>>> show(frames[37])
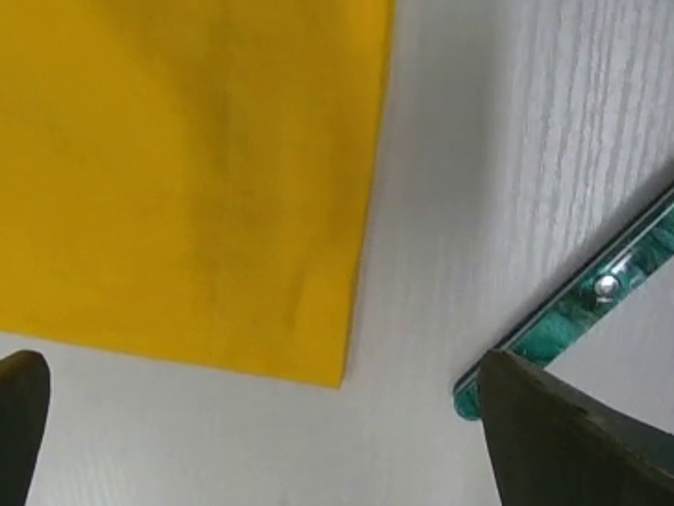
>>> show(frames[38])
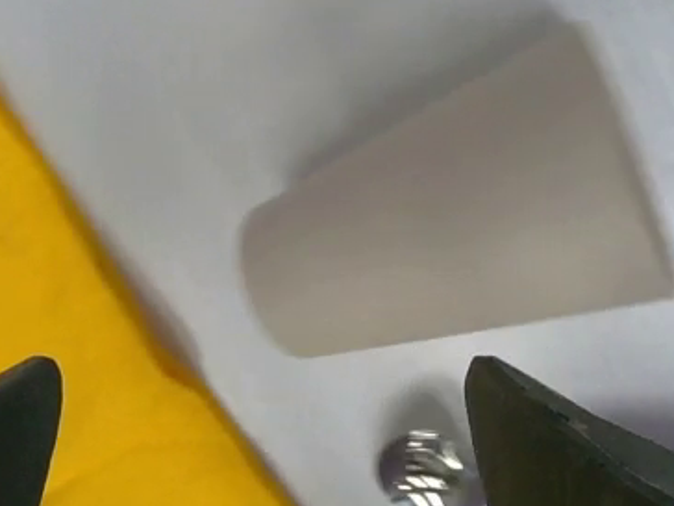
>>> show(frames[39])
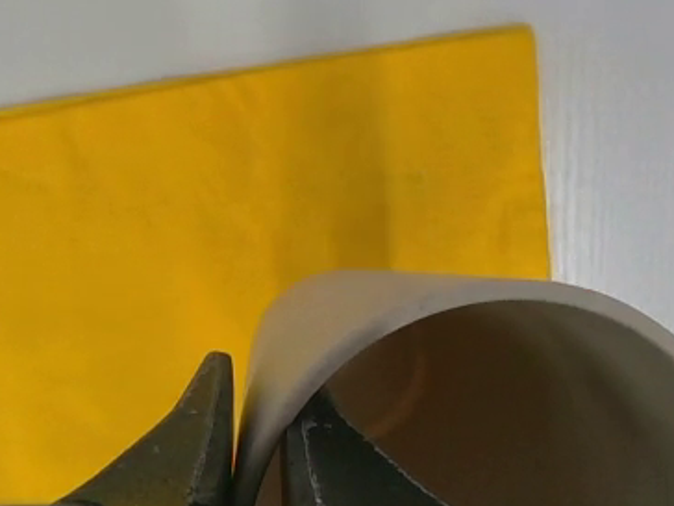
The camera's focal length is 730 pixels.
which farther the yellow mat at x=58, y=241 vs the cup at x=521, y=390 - The yellow mat
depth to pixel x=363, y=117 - 10.1 inches
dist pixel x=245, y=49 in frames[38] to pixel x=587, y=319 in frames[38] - 6.5 inches
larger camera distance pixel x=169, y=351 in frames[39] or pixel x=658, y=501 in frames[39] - Pixel x=169, y=351 in frames[39]
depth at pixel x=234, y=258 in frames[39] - 10.5 inches
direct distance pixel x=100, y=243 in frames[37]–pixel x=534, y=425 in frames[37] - 5.7 inches
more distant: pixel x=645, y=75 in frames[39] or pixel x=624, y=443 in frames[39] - Pixel x=645, y=75 in frames[39]
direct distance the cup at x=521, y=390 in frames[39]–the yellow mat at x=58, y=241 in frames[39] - 6.8 inches
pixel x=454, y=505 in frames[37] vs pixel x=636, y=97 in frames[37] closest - Pixel x=636, y=97 in frames[37]
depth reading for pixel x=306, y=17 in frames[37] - 7.4 inches
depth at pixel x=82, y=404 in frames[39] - 11.1 inches
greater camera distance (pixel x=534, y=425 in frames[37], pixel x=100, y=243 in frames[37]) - Pixel x=100, y=243 in frames[37]
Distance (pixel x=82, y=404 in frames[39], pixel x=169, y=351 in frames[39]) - 1.7 inches
